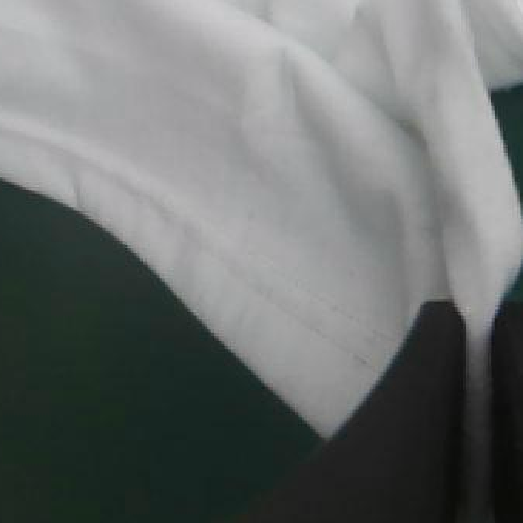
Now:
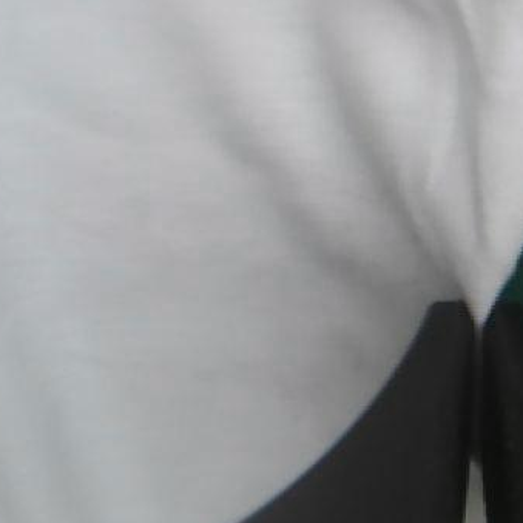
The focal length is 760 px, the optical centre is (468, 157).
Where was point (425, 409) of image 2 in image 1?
on the gripper
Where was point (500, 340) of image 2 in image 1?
on the gripper
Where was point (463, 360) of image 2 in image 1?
on the gripper
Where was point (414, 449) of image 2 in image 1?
on the gripper
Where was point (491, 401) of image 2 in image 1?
on the gripper
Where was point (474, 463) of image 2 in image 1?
on the gripper
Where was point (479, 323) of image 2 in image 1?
on the gripper
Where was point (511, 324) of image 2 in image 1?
on the gripper
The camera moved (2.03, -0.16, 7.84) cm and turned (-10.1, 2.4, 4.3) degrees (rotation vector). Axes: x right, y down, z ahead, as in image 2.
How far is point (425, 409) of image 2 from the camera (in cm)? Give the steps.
Match in image 1: it moves with the camera, so can't triangulate
Estimated depth: about 8.6 cm
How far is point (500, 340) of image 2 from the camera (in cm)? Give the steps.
Match in image 1: it moves with the camera, so can't triangulate
Estimated depth: about 10.3 cm
